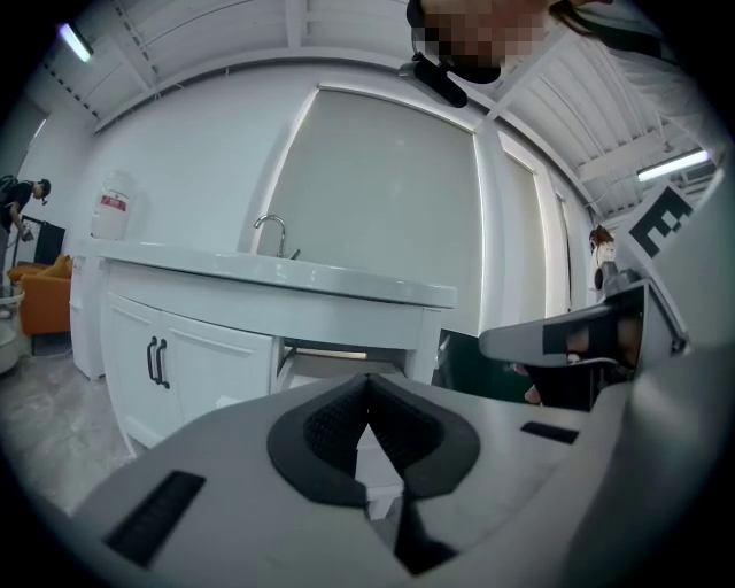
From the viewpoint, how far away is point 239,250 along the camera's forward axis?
734 millimetres

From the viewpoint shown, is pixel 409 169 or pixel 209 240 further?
pixel 409 169

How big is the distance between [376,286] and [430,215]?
99.2 centimetres

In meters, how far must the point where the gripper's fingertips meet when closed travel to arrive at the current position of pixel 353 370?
0.319

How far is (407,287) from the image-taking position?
34.2cm

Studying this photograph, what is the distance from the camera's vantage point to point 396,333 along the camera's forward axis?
34.6cm

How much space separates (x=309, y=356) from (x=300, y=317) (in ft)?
0.437

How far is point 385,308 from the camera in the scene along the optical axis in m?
0.341

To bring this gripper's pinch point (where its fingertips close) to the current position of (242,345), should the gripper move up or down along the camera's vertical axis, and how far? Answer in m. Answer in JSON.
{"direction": "down", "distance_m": 0.049}

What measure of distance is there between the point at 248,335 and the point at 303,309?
12.1cm

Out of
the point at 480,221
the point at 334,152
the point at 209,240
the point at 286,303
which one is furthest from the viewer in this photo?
the point at 480,221

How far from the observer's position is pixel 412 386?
85 mm

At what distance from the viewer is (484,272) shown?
1.135 meters

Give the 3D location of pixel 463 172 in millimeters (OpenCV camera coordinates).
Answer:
(794, -983, 1151)

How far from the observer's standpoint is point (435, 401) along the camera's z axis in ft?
0.220

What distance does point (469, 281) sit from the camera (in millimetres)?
1115

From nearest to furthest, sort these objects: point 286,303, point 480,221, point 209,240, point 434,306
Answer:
point 286,303, point 434,306, point 209,240, point 480,221

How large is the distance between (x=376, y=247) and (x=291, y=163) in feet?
2.613

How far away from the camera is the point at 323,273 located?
305 millimetres

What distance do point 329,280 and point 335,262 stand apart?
2.227ft

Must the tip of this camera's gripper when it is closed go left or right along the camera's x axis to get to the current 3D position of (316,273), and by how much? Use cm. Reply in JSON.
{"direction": "left", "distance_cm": 9.8}

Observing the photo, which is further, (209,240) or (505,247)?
(505,247)

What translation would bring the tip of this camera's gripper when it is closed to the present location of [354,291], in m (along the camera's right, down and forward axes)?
(-0.031, -0.055, 0.208)

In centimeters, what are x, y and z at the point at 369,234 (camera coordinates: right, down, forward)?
(1.4, -34.0, 99.7)

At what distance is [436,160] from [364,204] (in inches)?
29.92

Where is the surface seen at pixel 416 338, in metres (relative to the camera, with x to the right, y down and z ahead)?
(0.105, 0.098, 0.354)

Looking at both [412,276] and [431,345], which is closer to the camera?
[431,345]
